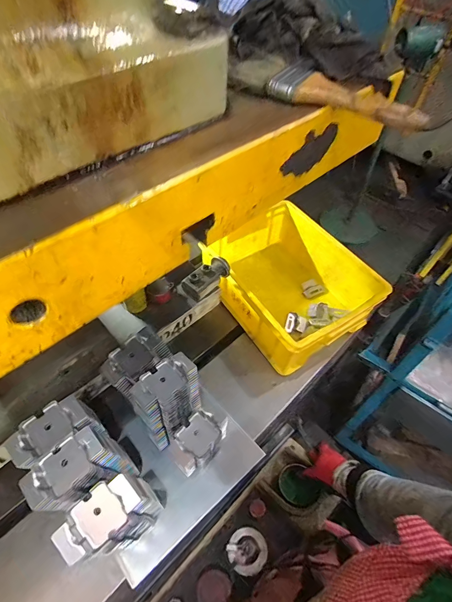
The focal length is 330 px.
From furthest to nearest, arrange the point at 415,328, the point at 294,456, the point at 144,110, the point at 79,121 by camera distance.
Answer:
1. the point at 415,328
2. the point at 294,456
3. the point at 144,110
4. the point at 79,121

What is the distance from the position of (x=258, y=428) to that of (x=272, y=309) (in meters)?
0.284

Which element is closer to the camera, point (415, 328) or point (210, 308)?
point (210, 308)

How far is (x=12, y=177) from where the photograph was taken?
21.3 centimetres

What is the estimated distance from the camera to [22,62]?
0.635 feet

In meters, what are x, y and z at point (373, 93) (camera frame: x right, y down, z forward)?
(0.172, -0.242, 0.385)

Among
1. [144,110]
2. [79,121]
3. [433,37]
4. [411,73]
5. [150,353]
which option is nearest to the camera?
[79,121]

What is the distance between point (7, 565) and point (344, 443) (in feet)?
4.197

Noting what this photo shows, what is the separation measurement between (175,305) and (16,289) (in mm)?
408

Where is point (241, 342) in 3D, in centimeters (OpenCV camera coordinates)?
(3.2, 8.8, 69.4)

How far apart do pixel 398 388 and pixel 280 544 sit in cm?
60.9

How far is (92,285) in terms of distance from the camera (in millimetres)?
248

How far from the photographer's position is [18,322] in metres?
0.222

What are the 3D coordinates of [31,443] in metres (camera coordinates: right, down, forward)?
(-0.239, 0.175, 0.407)

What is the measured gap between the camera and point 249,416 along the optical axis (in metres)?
0.615

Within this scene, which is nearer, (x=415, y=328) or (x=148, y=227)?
(x=148, y=227)

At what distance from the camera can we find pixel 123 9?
0.736ft

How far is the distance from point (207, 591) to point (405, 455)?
110.2 cm

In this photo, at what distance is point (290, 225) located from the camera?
2.848 feet

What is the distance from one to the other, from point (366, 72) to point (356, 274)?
0.394 m

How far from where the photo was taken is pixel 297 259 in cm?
84.9

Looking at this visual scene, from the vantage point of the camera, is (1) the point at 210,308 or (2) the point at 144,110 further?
(1) the point at 210,308

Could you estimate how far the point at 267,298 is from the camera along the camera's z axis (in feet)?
2.604
